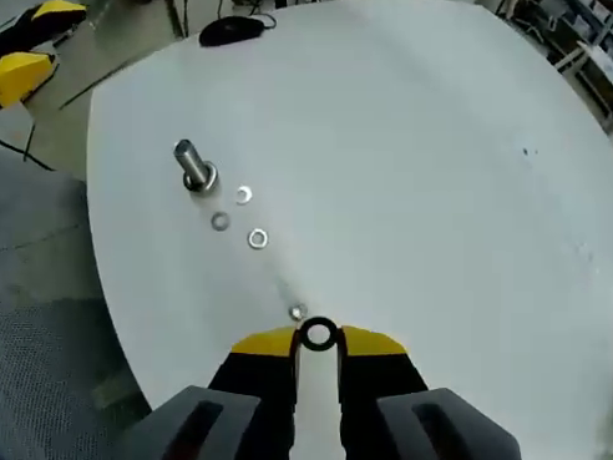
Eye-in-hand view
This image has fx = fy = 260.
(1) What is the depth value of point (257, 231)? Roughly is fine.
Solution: 24 centimetres
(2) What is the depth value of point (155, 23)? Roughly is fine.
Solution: 166 centimetres
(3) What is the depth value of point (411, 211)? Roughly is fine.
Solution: 26 centimetres
